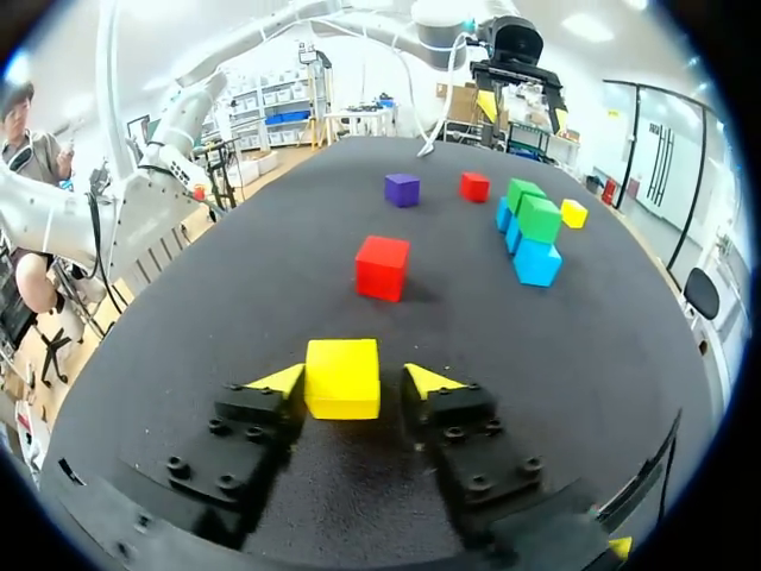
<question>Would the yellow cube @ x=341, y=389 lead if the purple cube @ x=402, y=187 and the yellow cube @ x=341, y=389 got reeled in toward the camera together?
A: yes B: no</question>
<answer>A</answer>
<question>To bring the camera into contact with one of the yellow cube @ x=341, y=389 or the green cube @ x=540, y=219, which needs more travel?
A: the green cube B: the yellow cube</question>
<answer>A</answer>
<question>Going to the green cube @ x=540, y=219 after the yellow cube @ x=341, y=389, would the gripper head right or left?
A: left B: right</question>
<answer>B</answer>
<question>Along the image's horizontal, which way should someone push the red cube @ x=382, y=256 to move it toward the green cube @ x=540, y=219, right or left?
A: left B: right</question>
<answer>B</answer>
